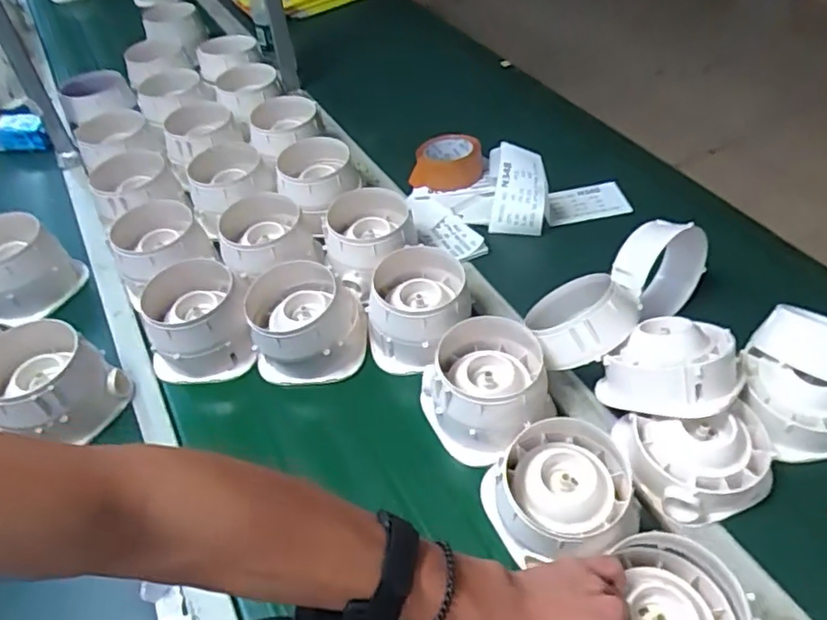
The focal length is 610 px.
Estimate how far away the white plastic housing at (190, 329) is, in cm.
78.3
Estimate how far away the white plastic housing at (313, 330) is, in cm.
77.6
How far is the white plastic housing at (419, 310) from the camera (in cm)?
79.6
